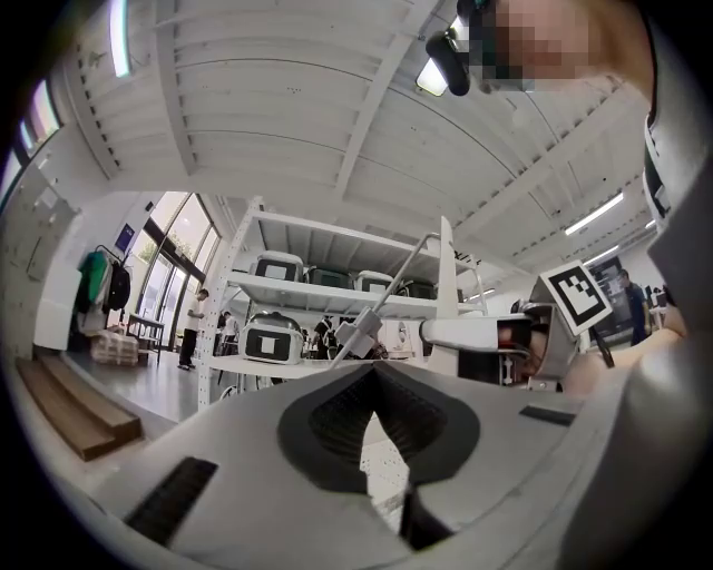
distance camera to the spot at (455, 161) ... 139 cm
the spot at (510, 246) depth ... 268 cm
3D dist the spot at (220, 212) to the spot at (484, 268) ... 703 cm
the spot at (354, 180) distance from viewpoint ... 169 cm
